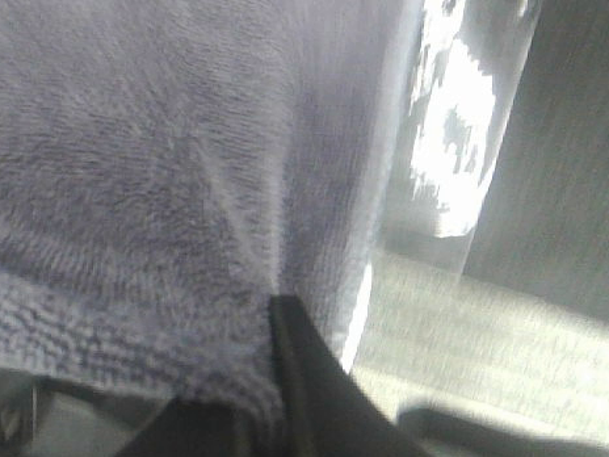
**From where the camera stands, is the spot at [608, 96] or the spot at [525, 388] closer? Reply in plain English.**
Out of the spot at [608, 96] and the spot at [525, 388], closest to the camera is the spot at [608, 96].

**what is the distance from camera to the spot at [28, 419] minus the distance to the spot at [432, 240]
A rough figure will do. Reply in plain English.**
The offset in depth of the spot at [28, 419] relative to the spot at [432, 240] is 14 centimeters.

**What distance separates the spot at [584, 395] from the camera? A rough figure will do. Reply in plain English.**
The spot at [584, 395] appears at a camera distance of 30 centimeters.

